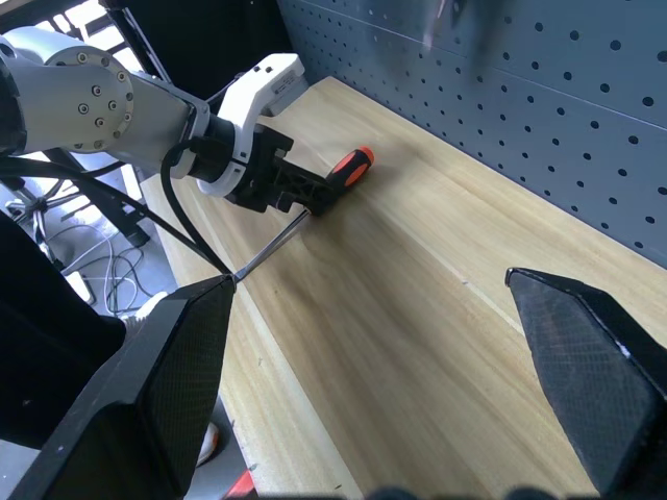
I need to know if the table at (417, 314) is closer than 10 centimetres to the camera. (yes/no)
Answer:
no
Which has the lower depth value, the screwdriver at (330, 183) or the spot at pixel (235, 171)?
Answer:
The spot at pixel (235, 171) is the nearer one.
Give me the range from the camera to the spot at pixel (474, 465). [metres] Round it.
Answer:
Estimated at 0.23 metres.
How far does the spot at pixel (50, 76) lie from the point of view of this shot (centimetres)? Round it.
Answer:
It's 21 centimetres away.
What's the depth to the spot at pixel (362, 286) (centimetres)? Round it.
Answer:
Close to 33 centimetres.
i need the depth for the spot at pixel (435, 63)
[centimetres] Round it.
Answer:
Approximately 35 centimetres.
